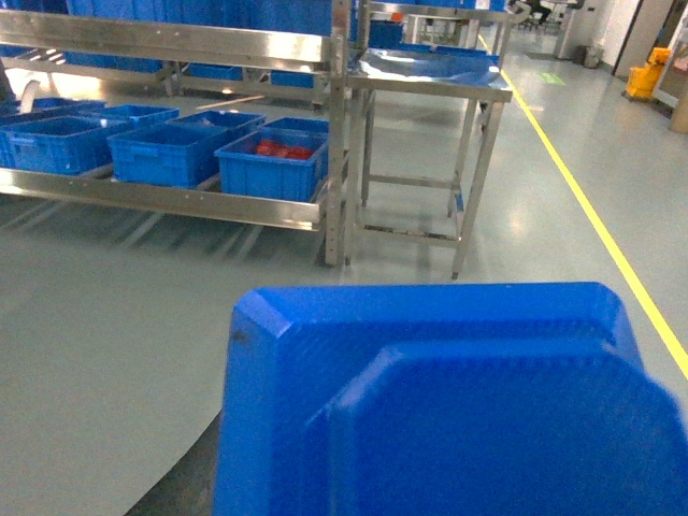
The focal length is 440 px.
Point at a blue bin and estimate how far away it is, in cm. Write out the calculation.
Pixel: (252, 174)
Edges: (218, 157), (324, 169)
Apparent size = √((324 - 218)² + (169 - 157)²) = 107 px
Actual size ≈ 39.1 cm
Distance = focal length × actual size / apparent size = 440 × 39.1 / 107 = 160.8 cm
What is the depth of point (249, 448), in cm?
7.3
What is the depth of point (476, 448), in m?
0.059
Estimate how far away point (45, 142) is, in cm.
161.0
